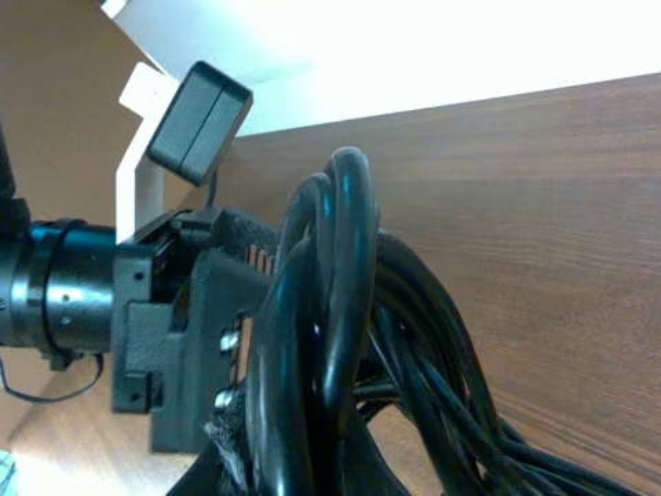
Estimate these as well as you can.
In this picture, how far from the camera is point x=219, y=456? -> 2.4 in
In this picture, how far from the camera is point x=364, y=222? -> 3.2 in
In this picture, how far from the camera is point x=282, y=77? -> 31.7 in
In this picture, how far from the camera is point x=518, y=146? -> 21.5 in
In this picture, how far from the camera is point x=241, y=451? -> 2.5 in
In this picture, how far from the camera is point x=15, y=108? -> 30.9 in
